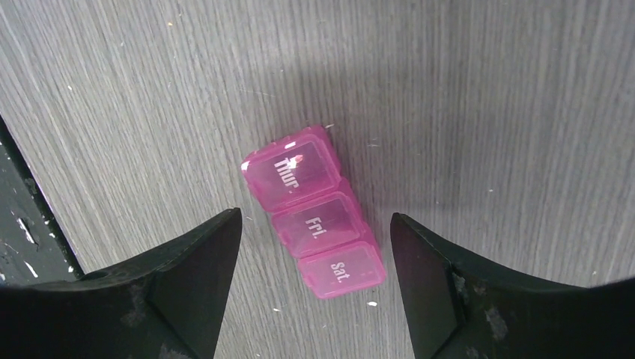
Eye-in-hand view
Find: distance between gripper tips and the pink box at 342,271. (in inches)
1.3 in

